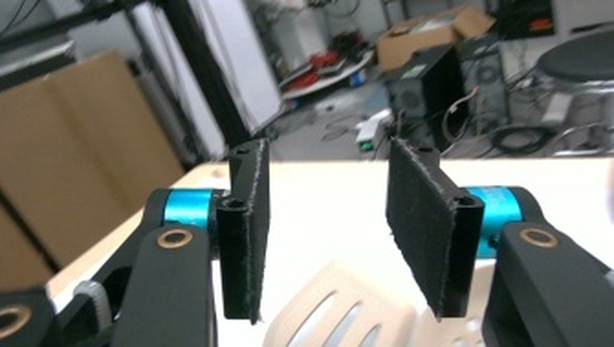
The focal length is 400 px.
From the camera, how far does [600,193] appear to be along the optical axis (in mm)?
309

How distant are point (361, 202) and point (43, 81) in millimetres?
1786

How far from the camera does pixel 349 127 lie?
7.313 feet

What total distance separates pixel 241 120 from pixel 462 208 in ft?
4.719

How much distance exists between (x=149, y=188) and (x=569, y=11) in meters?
2.004

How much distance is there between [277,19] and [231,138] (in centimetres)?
167.7

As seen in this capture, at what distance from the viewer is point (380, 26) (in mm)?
3074

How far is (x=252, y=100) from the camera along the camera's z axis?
97.06 inches

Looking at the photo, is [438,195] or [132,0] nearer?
[438,195]

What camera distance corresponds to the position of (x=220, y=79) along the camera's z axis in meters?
1.398

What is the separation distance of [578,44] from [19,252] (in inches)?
82.51

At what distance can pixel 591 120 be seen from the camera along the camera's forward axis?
1.365 metres

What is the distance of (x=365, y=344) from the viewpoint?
0.240 m

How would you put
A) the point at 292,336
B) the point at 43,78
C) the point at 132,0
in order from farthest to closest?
the point at 43,78 → the point at 132,0 → the point at 292,336

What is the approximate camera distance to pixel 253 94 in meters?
2.476

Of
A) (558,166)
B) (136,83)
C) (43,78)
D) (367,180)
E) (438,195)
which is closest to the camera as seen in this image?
(438,195)

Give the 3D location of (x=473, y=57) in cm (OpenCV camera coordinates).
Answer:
(63.4, -44.1, 152.6)

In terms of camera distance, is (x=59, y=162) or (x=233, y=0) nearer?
(x=59, y=162)

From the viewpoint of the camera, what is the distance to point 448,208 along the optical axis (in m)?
0.075

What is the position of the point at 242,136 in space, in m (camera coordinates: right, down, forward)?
(-0.242, -0.139, 1.487)

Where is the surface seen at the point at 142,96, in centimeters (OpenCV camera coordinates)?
(-85.1, -39.7, 200.3)

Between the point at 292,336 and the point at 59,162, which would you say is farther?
the point at 59,162

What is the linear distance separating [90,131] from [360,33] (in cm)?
212.8
